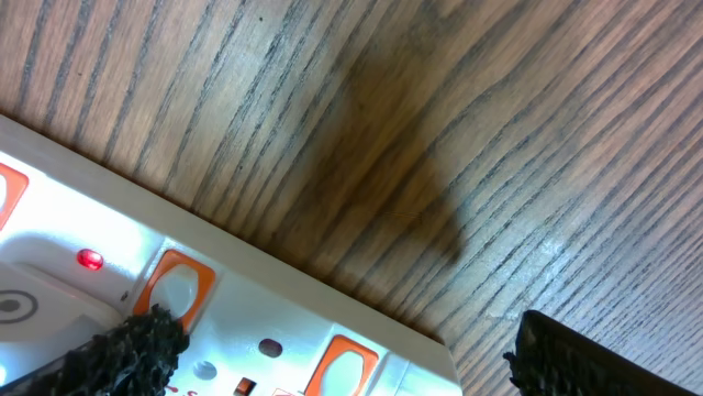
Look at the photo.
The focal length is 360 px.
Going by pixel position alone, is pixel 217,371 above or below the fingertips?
below

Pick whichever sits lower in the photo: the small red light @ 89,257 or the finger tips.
the finger tips

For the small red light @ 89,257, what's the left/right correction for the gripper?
0.070 m left

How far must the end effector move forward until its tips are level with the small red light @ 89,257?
0.007 m

